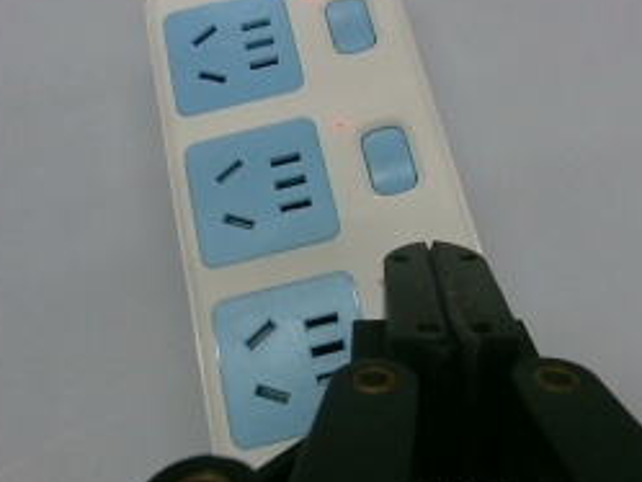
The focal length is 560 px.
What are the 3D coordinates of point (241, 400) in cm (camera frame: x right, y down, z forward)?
(-1.7, 3.6, 12.6)

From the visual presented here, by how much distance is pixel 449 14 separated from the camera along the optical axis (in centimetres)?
18.4

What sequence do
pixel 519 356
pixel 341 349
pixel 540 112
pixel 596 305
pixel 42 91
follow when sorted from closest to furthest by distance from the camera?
1. pixel 519 356
2. pixel 341 349
3. pixel 596 305
4. pixel 540 112
5. pixel 42 91

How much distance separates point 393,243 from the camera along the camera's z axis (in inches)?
5.22

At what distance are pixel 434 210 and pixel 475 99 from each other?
2.28 inches

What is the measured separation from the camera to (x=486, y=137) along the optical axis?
6.64 inches

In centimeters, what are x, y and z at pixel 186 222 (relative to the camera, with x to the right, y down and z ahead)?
(-3.2, -0.4, 14.2)

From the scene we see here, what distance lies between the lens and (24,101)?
0.196 meters

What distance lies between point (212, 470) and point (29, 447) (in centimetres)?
12.3

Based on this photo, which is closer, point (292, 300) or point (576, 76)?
point (292, 300)

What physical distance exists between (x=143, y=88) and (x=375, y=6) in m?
0.083

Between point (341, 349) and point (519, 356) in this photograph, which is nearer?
point (519, 356)

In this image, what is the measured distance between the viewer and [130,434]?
6.18 inches

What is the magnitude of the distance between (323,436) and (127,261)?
0.126 m

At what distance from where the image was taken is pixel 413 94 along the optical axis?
145mm

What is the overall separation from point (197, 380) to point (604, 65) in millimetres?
157

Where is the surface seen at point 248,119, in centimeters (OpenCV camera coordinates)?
(-1.8, -3.1, 14.8)

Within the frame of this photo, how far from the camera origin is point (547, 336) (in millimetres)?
148

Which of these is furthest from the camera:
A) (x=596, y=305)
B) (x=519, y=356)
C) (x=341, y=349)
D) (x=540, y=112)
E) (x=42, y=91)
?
(x=42, y=91)

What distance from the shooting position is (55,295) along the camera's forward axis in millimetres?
173

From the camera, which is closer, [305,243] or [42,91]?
[305,243]

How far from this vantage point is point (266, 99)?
0.490 feet

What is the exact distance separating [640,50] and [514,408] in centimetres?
15.3
